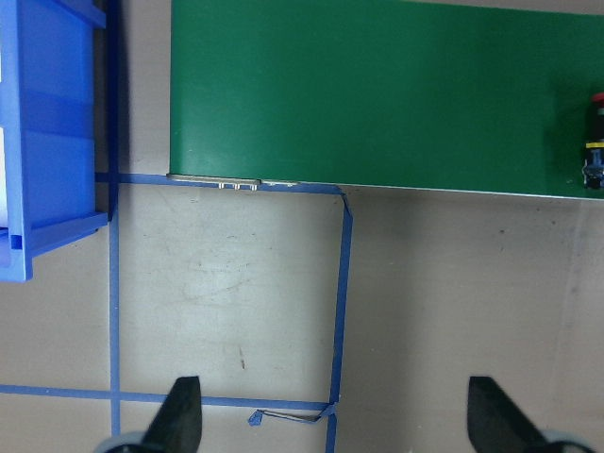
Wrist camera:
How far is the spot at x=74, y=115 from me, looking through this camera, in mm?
It's 393 millimetres away.
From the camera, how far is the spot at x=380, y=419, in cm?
48.7 centimetres, roughly.
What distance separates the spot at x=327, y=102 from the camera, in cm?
Roughly 36.7 centimetres from the viewpoint.
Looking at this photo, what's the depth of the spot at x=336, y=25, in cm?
It's roughly 35.8 centimetres from the lens.
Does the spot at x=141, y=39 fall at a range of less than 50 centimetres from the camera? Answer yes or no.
Yes.
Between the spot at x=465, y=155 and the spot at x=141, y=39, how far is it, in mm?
Just about 323 millimetres.
